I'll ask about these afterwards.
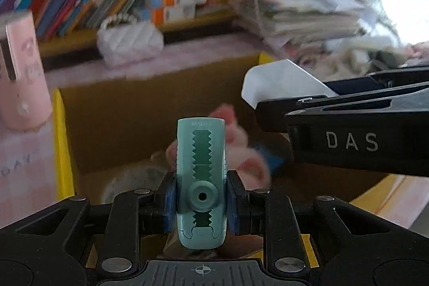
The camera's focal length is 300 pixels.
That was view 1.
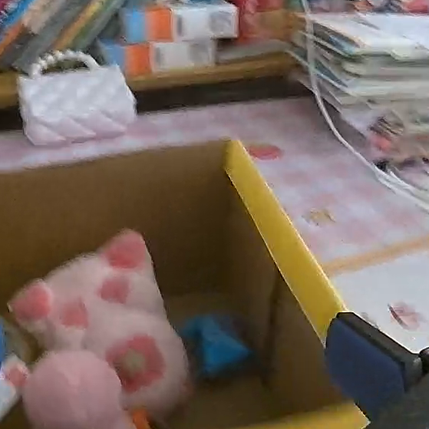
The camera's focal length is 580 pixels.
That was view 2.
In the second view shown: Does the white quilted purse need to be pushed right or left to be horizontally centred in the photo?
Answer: right
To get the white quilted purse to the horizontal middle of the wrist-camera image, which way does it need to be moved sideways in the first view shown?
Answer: right
